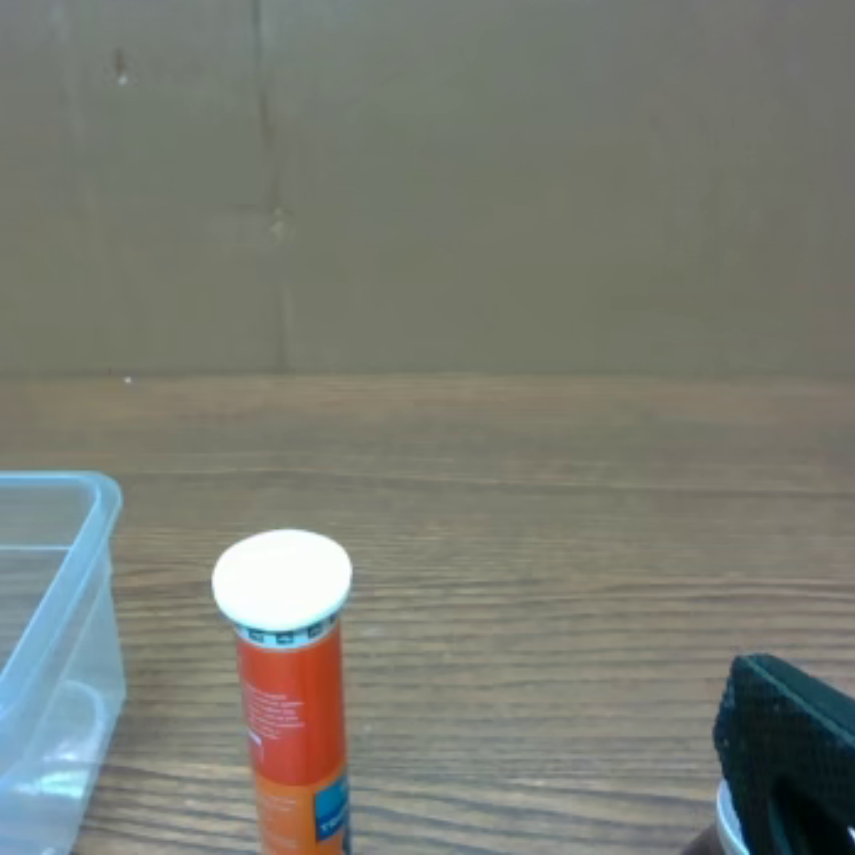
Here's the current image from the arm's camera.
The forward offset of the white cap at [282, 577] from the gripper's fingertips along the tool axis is 9 cm.
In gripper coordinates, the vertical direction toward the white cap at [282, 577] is down.
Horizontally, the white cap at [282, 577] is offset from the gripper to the left.
